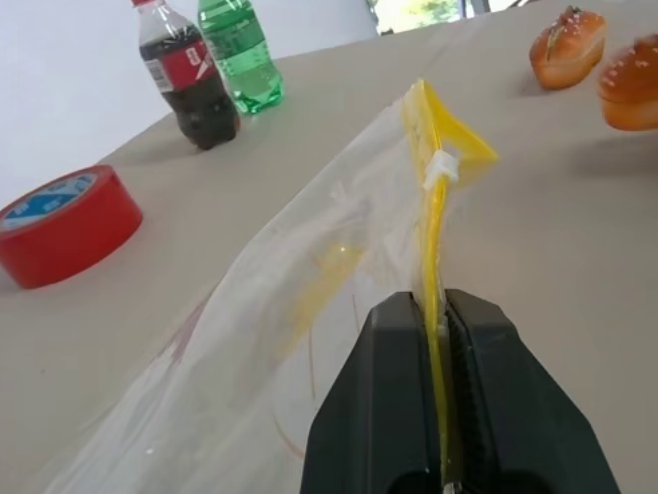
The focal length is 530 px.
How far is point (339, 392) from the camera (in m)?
0.071
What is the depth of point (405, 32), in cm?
68.7
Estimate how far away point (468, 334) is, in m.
0.076
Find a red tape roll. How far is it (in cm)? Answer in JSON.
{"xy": [70, 222], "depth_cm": 40.9}
